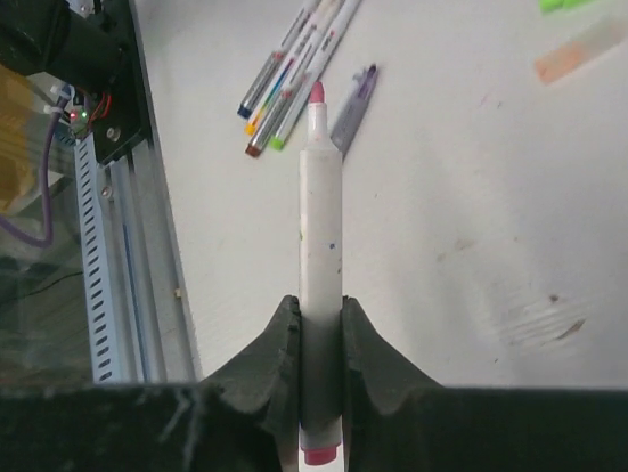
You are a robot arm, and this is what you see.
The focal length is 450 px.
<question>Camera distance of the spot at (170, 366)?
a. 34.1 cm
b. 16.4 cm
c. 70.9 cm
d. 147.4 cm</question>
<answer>a</answer>
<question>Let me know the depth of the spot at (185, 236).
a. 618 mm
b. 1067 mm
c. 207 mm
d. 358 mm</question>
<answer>d</answer>
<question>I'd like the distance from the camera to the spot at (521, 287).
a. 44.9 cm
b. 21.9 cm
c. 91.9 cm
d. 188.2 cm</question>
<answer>b</answer>
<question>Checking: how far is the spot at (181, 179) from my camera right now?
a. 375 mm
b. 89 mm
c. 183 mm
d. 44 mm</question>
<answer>a</answer>
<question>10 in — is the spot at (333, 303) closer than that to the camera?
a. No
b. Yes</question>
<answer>b</answer>
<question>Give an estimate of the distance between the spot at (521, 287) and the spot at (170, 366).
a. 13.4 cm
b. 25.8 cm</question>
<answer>b</answer>
